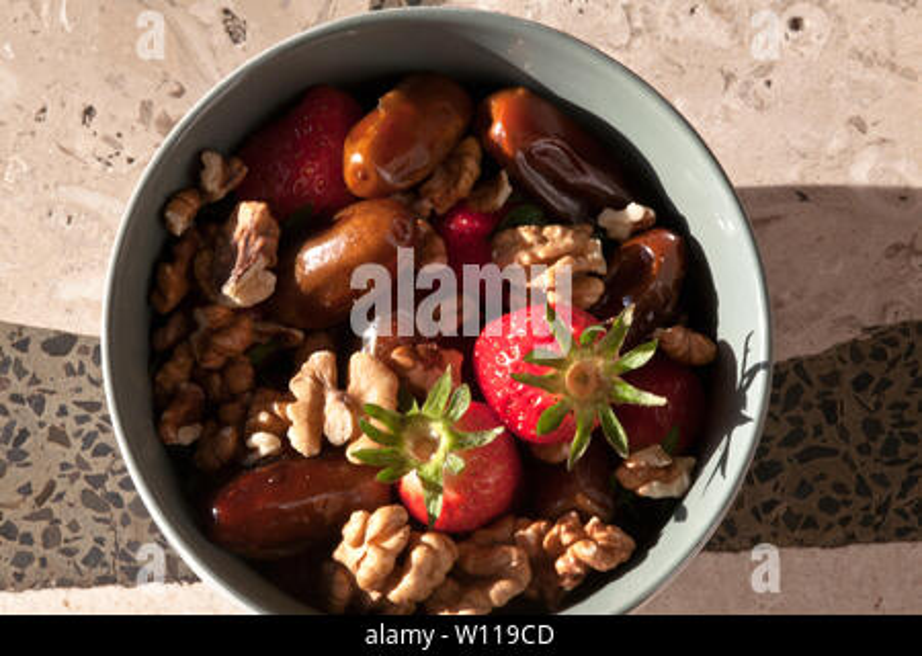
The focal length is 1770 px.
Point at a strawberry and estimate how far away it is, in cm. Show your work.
Location: (560, 376)
Edges: (474, 355), (664, 402)
Apparent span = √((664 − 474)² + (402 − 355)²) = 196 px
Actual span ≈ 4.1 cm
Depth = focal length × actual span / apparent span = 1770 × 4.1 / 196 = 37.0 cm
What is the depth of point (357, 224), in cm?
38.2
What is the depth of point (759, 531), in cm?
43.2
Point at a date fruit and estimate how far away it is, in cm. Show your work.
Location: (291, 505)
Edges: (210, 527), (388, 486)
Apparent span = √((388 − 210)² + (527 − 486)²) = 183 px
Actual span ≈ 3.9 cm
Depth = focal length × actual span / apparent span = 1770 × 3.9 / 183 = 37.7 cm
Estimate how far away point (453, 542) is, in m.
0.383
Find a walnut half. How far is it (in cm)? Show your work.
Location: (556, 259)
Edges: (494, 236), (603, 283)
Apparent span = √((603 − 494)² + (283 − 236)²) = 119 px
Actual span ≈ 2.6 cm
Depth = focal length × actual span / apparent span = 1770 × 2.6 / 119 = 38.7 cm
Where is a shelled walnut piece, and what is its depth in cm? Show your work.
Location: (394, 556)
Edges: (343, 536), (445, 575)
Apparent span = √((445 − 343)² + (575 − 536)²) = 109 px
Actual span ≈ 2.3 cm
Depth = focal length × actual span / apparent span = 1770 × 2.3 / 109 = 37.3 cm
